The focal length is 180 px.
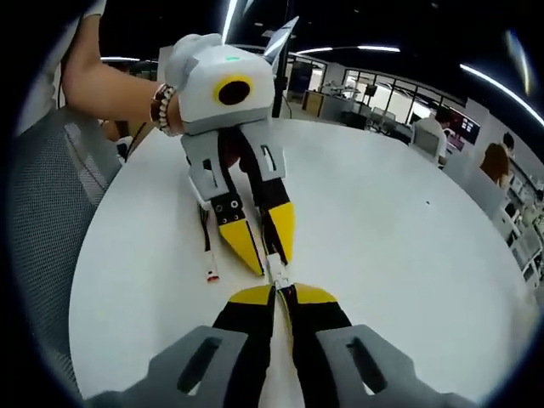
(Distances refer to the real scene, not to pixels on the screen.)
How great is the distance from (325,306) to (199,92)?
14.9 centimetres

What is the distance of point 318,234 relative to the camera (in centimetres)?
18.6

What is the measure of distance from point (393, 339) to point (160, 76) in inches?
225.52

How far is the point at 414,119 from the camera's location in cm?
310.9

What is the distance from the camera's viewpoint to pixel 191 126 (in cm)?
11.9

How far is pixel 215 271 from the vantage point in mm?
133

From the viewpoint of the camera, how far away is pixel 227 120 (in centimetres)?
13.0

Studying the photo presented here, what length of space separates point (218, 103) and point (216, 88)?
0.01m

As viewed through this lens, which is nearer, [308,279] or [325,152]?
[308,279]

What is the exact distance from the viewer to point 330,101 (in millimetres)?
3889

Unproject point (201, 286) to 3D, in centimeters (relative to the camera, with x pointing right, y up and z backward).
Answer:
(-6.1, -6.3, -12.2)

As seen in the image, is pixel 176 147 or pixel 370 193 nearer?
pixel 370 193

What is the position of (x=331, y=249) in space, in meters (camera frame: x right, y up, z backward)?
(0.054, -0.043, -0.172)

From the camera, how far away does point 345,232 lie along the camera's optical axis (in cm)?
19.3

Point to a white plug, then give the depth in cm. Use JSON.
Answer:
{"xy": [212, 274], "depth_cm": 13.0}

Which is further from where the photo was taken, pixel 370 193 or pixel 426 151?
pixel 426 151

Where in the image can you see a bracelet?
(161,106)

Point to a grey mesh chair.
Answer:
[42,222]

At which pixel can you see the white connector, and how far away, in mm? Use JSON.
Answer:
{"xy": [277, 273], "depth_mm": 136}

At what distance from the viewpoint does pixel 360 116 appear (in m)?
3.82

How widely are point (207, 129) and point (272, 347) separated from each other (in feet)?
0.57
